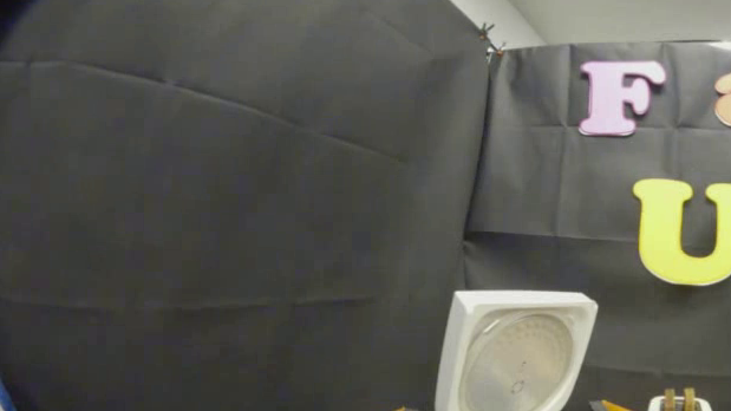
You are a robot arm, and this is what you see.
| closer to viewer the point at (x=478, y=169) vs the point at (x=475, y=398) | The point at (x=475, y=398). |
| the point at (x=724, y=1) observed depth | 129.8 cm. |
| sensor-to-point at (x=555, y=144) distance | 106.2 cm. |
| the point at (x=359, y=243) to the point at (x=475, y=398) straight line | 53.5 cm. |
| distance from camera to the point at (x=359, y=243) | 88.6 cm. |
